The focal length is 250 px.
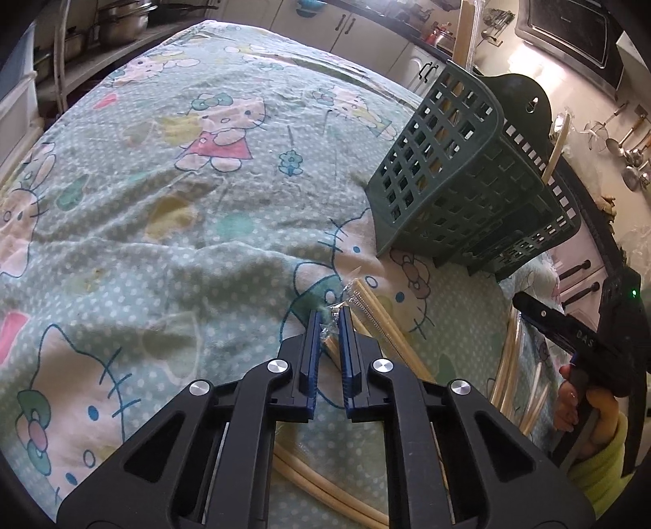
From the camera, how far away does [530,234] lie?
0.154m

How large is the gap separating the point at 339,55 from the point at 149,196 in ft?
5.443

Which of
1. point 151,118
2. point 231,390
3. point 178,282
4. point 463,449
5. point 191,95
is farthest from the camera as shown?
point 191,95

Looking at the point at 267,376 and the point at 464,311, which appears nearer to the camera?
the point at 267,376

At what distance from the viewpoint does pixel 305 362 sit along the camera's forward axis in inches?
3.13

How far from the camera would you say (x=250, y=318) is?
109mm

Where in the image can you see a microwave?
(569, 37)

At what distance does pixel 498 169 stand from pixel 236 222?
0.143m

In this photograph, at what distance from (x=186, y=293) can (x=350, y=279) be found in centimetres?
8.7

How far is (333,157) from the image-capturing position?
0.637 feet

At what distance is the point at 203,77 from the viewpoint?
0.189m

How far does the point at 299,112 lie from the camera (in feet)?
0.699

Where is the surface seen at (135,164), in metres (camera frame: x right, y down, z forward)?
(-0.121, -0.061, 0.117)

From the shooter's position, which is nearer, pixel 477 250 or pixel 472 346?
pixel 472 346

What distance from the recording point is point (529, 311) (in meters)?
0.178

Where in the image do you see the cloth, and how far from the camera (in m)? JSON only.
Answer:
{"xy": [163, 204], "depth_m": 0.116}

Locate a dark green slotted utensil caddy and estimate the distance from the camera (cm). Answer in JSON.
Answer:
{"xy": [468, 190], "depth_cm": 11.8}

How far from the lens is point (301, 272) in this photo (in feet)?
0.428

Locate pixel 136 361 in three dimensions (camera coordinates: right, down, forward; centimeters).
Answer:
(-7.8, 4.2, 7.6)

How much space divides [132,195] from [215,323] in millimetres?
90
